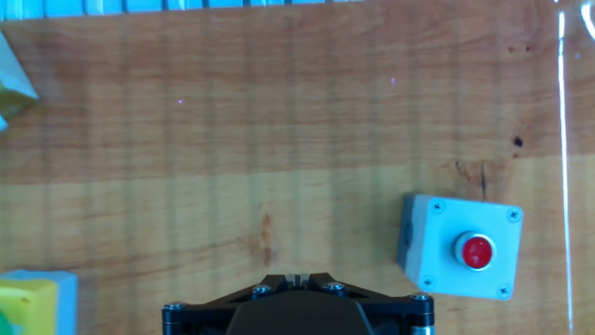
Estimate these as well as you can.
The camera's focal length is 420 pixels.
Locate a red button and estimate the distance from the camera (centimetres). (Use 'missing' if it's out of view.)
column 478, row 252, 31.7 cm
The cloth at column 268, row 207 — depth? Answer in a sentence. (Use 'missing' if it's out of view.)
missing
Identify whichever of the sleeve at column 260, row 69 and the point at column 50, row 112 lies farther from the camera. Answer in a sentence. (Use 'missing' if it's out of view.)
missing
